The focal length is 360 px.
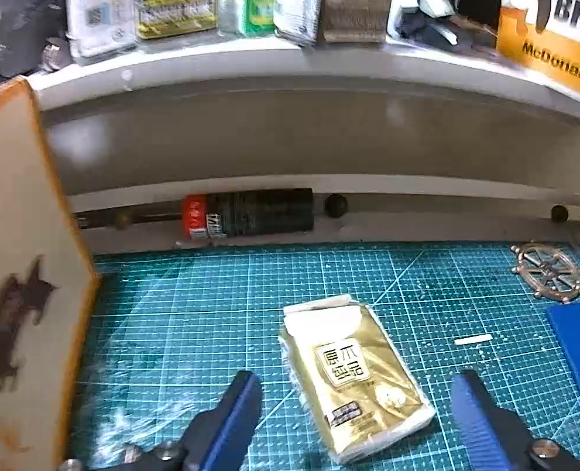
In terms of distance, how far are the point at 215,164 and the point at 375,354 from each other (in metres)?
0.19

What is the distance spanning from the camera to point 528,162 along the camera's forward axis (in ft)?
0.97

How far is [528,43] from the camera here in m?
0.16

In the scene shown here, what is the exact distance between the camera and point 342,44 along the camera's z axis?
153mm

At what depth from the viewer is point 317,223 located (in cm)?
27.5

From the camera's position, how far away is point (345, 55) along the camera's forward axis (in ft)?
0.51

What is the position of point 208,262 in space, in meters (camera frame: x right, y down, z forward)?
(-0.058, 0.018, 0.249)

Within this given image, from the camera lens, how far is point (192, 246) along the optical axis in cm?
26.2

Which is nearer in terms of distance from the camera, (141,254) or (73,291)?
(73,291)

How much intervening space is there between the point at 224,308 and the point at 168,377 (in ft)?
0.18

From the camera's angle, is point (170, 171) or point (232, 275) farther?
point (170, 171)

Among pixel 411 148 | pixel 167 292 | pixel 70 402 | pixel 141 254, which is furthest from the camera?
pixel 411 148

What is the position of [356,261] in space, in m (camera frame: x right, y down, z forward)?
(0.045, 0.018, 0.246)

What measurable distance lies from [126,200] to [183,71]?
0.15m

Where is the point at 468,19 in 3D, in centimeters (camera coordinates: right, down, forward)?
(11.5, -16.0, 20.0)

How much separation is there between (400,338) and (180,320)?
0.13 m

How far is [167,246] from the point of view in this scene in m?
0.26

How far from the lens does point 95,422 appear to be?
160 millimetres

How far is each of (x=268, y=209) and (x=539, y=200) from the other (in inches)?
10.01

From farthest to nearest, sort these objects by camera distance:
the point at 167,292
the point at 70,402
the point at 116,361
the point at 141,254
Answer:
the point at 141,254, the point at 167,292, the point at 116,361, the point at 70,402

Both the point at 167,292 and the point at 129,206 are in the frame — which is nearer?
the point at 167,292

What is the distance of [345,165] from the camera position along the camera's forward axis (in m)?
0.29
